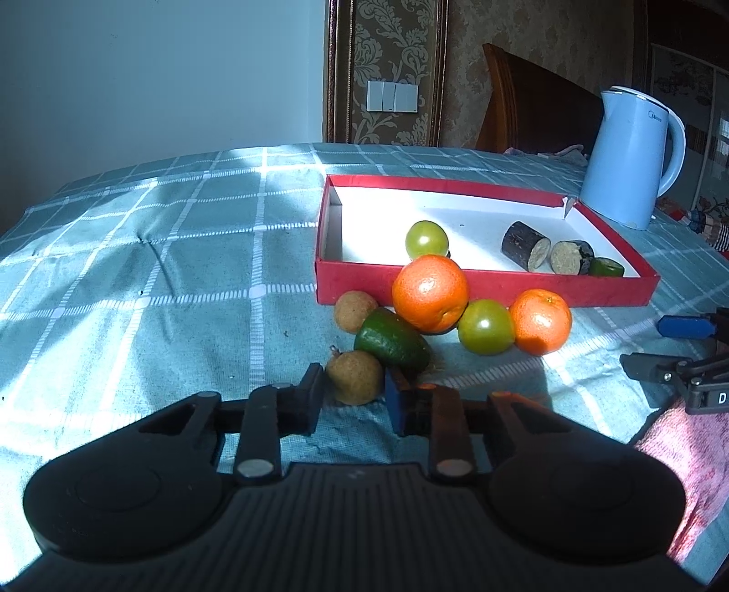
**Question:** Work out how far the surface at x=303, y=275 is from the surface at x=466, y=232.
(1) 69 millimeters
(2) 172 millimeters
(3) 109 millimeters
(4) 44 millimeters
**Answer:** 2

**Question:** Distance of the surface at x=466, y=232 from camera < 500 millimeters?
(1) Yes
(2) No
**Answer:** 1

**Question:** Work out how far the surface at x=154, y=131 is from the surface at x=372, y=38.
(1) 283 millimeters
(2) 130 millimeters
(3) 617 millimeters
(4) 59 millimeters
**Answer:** 3

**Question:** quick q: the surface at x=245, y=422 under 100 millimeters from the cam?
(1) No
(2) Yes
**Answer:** 2

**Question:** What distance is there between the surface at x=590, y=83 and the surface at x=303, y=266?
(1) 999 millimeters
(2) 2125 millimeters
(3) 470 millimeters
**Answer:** 2

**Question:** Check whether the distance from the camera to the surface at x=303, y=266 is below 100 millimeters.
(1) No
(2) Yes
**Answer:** 1

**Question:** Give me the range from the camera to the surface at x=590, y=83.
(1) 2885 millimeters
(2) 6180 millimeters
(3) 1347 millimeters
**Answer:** 3

